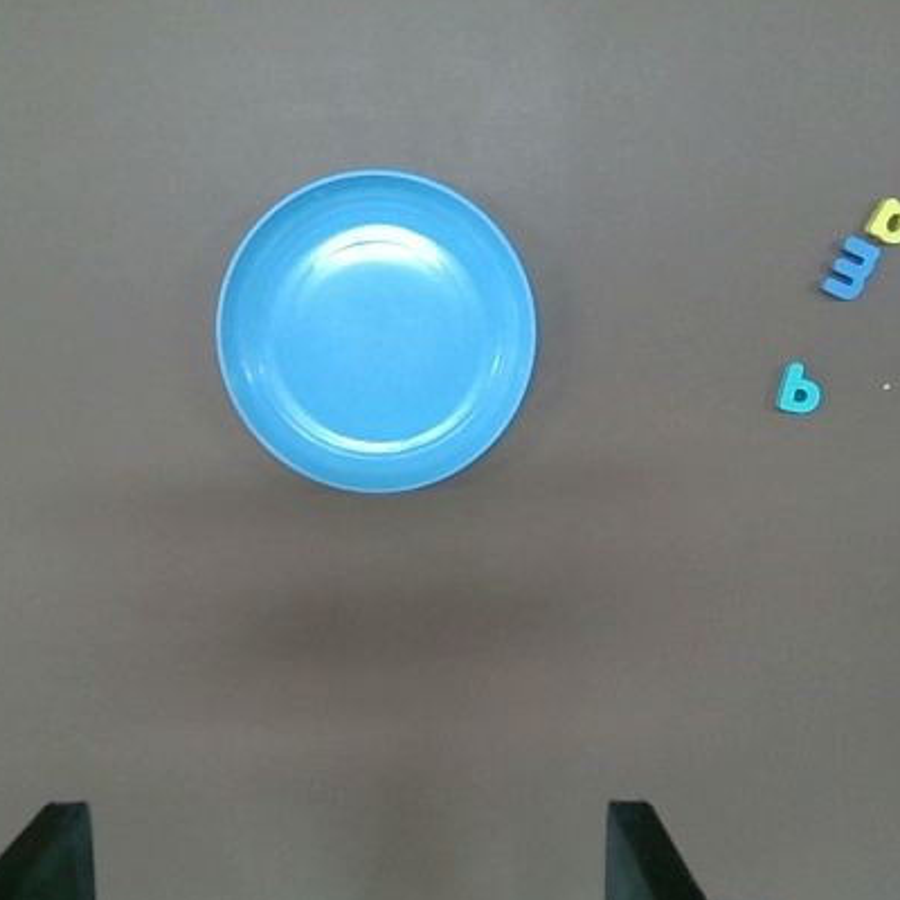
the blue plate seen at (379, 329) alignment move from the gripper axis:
left by 0.9 centimetres / up by 13.0 centimetres
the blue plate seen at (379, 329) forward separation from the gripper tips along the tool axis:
40.5 centimetres
